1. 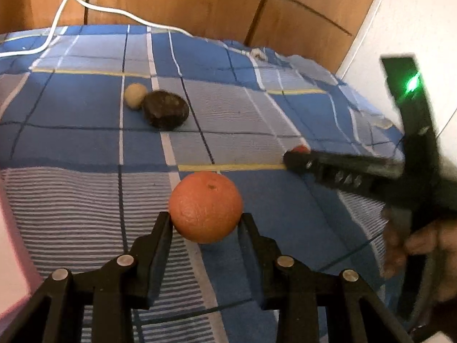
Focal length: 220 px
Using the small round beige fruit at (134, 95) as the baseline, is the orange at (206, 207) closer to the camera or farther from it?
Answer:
Closer.
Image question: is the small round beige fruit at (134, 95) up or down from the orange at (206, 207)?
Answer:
Up.
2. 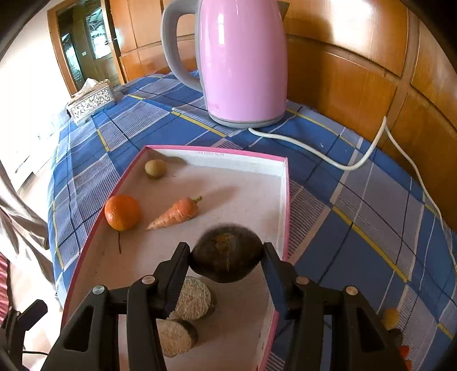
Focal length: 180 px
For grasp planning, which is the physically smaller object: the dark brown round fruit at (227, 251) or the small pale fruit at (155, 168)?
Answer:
The small pale fruit.
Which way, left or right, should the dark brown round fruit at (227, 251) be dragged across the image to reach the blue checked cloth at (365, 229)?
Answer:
Right.
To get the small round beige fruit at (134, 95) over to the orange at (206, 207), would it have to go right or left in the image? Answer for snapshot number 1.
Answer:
Right.
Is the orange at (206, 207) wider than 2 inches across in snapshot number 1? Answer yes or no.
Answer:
No.
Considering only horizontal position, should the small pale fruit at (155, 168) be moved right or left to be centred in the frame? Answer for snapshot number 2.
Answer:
Right.
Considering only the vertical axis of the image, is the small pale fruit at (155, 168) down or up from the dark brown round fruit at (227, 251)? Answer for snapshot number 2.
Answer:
Up.
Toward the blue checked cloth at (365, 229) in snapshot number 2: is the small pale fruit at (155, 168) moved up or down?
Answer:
Down.
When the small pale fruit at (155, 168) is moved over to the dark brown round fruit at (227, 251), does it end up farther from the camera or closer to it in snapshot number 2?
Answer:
Closer.
